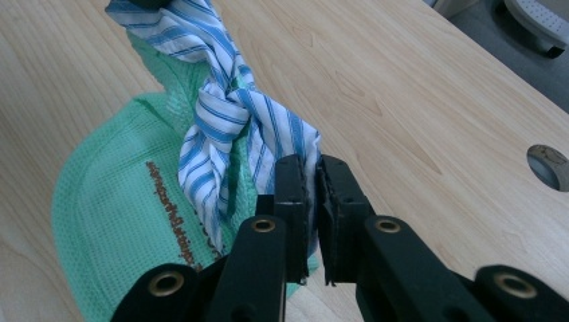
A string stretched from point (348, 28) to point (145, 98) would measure twenty-two centimetres.
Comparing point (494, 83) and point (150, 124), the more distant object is point (494, 83).
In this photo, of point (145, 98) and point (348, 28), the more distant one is point (348, 28).
